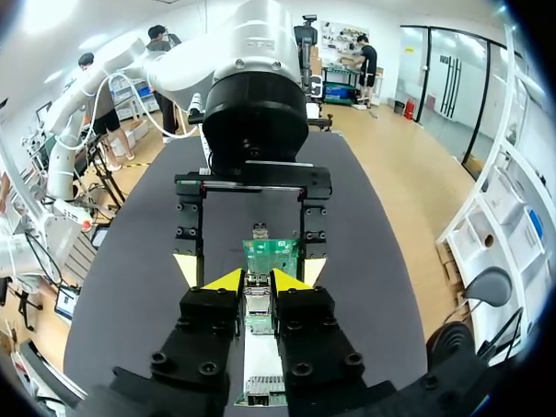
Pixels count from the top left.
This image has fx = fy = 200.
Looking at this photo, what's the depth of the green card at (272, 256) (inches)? ~8.0 inches
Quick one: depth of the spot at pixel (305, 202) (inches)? ~6.4 inches
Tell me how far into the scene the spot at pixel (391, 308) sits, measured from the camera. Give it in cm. ~25.6 centimetres
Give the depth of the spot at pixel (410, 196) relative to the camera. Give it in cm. ~148.8 centimetres
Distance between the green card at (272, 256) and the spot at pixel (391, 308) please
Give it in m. ~0.239 metres
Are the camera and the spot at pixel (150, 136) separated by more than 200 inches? no
